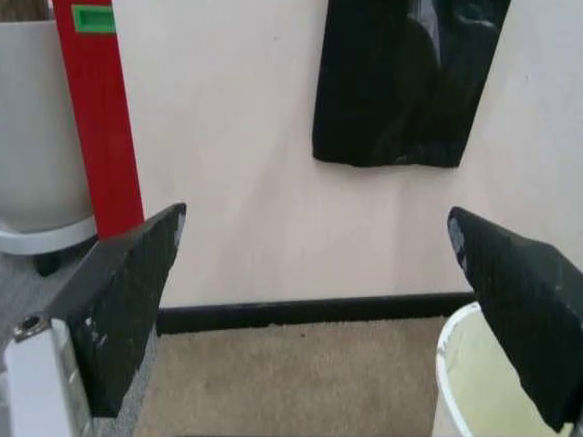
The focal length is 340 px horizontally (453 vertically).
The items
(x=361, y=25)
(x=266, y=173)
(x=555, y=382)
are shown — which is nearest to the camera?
(x=555, y=382)

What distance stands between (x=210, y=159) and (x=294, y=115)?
7.05 inches

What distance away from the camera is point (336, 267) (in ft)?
2.582

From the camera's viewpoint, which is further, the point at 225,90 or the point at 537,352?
the point at 225,90

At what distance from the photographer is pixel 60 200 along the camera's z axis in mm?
878

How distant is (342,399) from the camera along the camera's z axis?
27.17 inches

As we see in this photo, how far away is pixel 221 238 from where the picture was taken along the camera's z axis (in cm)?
73.3

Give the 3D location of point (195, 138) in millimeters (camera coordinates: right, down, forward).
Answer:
(-186, -117, 650)

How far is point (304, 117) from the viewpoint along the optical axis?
655 mm

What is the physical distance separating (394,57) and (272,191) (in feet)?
0.991

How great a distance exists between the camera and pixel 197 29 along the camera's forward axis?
22.89 inches

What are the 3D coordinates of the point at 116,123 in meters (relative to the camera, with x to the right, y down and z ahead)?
(-0.394, -0.161, 0.748)

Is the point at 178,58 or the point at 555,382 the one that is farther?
the point at 178,58

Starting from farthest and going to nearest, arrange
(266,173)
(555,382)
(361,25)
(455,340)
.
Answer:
1. (266,173)
2. (361,25)
3. (455,340)
4. (555,382)

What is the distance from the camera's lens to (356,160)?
0.651 meters

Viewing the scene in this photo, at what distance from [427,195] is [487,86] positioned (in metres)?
0.196

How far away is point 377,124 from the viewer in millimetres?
622

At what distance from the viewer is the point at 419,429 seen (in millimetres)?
649

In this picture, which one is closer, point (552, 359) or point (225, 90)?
point (552, 359)

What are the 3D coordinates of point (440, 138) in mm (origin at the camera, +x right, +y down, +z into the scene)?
(293, -118, 660)

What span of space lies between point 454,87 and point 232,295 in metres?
0.568

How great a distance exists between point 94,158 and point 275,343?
0.530 m

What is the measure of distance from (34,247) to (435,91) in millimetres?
1027
